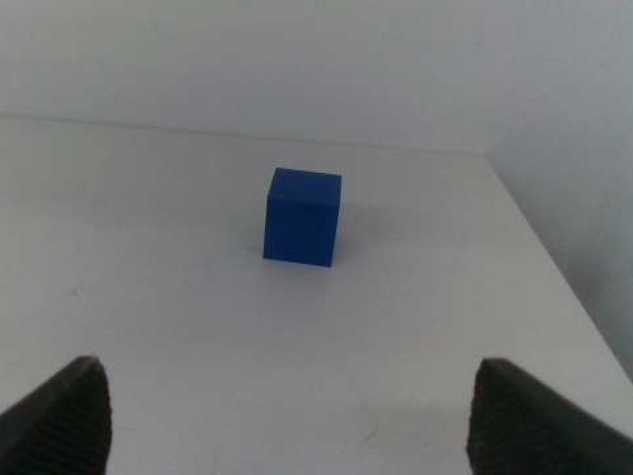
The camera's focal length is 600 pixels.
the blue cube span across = 5.2 centimetres
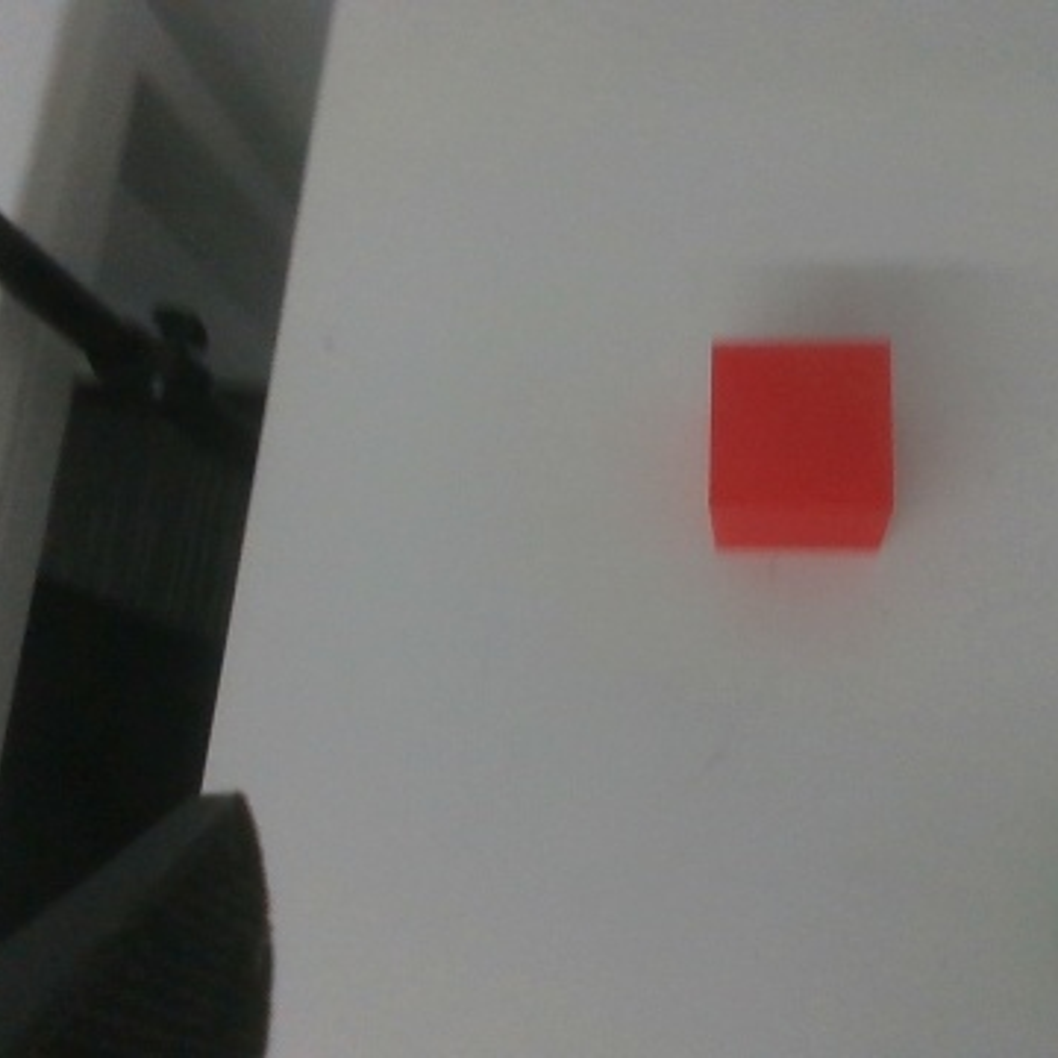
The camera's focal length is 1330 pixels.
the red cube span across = 4.9 centimetres
